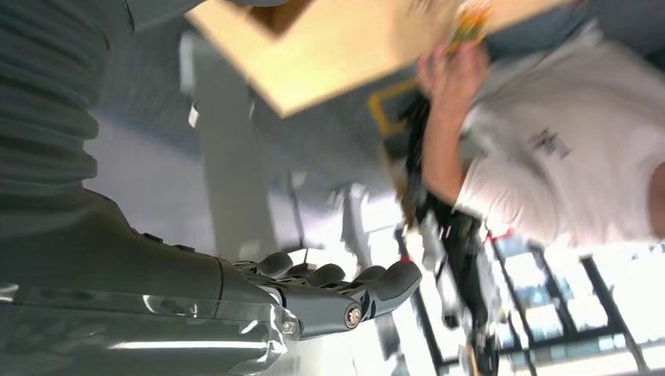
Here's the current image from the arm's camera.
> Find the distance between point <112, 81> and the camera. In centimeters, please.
143.7
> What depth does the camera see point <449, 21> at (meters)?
0.489
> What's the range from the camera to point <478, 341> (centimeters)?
163.4
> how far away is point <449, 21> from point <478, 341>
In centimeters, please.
160.3
